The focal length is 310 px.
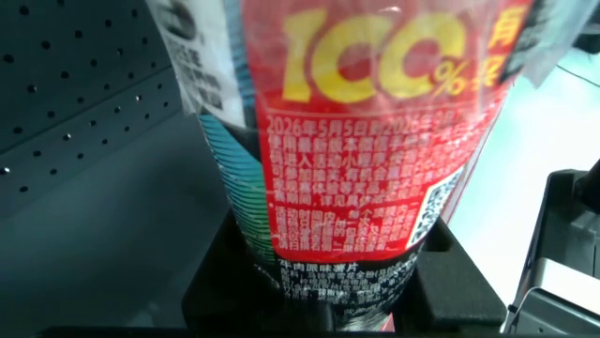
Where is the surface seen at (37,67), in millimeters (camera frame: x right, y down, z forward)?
(-195, -79, 225)

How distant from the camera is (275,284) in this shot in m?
0.069

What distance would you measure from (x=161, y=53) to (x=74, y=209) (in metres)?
0.167

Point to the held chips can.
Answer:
(356,188)

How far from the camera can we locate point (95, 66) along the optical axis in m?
0.257

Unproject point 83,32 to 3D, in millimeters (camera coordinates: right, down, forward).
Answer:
(-170, -111, 238)

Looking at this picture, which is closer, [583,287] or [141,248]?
[141,248]

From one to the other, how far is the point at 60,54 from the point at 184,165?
132 mm

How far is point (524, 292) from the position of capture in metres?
0.396

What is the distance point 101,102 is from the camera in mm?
276

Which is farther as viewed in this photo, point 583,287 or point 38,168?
point 583,287

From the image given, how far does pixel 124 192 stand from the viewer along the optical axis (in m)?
0.284

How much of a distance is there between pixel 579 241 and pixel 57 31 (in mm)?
629

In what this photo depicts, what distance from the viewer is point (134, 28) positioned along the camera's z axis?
10.59 inches

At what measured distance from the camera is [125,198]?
0.922 feet

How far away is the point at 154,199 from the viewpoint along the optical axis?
283 mm

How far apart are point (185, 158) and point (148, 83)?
8.3 centimetres
